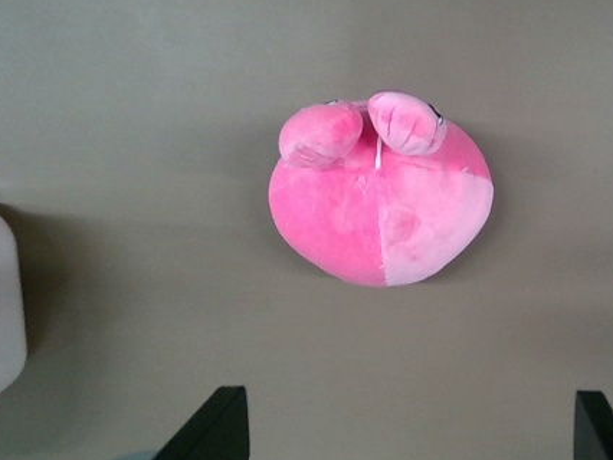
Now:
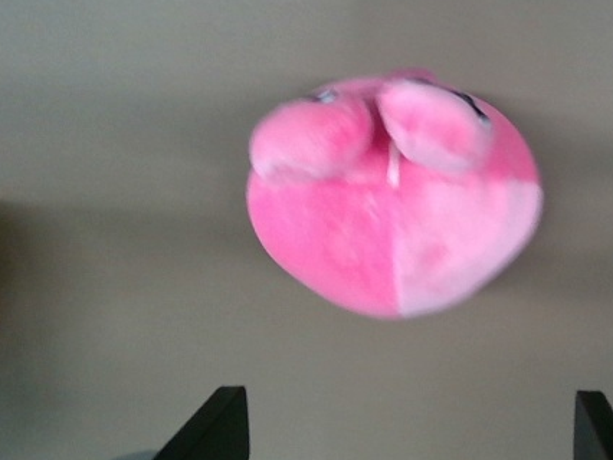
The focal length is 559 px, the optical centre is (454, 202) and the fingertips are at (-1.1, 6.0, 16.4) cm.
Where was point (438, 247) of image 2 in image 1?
[411, 217]
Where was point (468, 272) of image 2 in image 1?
[436, 241]
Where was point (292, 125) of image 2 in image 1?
[310, 118]
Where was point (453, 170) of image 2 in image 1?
[419, 151]
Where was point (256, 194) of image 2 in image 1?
[276, 187]
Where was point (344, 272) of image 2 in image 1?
[342, 238]
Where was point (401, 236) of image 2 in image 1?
[384, 205]
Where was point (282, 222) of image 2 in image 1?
[296, 203]
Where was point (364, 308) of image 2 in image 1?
[357, 275]
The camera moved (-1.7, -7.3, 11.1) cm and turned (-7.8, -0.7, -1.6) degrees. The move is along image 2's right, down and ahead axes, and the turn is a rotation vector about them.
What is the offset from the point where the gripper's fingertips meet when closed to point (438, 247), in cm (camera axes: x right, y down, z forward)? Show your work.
Match in image 1: (411, 217)
Lens distortion: small
Without the rotation = (411, 217) rotated by (7.8, 0.7, 1.6) degrees = (418, 140)
Parallax in y = 140 − 247 = -107 px
Pixels from centre = 140 − 202 = -62 px
Depth = (focal length × move down − pixels from centre × move ahead) / parallax = (559 × (-7.3) − (-62) × 11.1) / (-107) = (-4080.7 − (-688.2)) / (-107) = -3392.5 / (-107) = 31.7 cm
Right of the camera = (x − centre x) × depth / focal length = (438 − 454) × 31.7 / 559 = -0.9 cm
Down from the camera = (y − centre y) × depth / focal length = (247 − 202) × 31.7 / 559 = 2.6 cm
From the fingertips = (right, down, depth) − fingertips = (-0.9, 2.6, 31.7) − (-1.1, 6.0, 16.4) = (0.2, -3.4, 15.3) cm
Between the fingers? no
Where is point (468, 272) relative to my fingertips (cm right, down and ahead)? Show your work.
Match in image 1: (436, 241)
Lens distortion: small
Without the rotation = (436, 241) rotated by (7.8, 0.7, 1.6) degrees = (443, 164)
Parallax in y = 164 − 272 = -108 px
Pixels from centre = 164 − 202 = -38 px
Depth = (focal length × move down − pixels from centre × move ahead) / parallax = (559 × (-7.3) − (-38) × 11.1) / (-108) = (-4080.7 − (-421.8)) / (-108) = -3658.9 / (-108) = 33.9 cm
Right of the camera = (x − centre x) × depth / focal length = (468 − 454) × 33.9 / 559 = 0.8 cm
Down from the camera = (y − centre y) × depth / focal length = (272 − 202) × 33.9 / 559 = 4.2 cm
From the fingertips = (right, down, depth) − fingertips = (0.8, 4.2, 33.9) − (-1.1, 6.0, 16.4) = (1.9, -1.8, 17.5) cm
Between the fingers? no
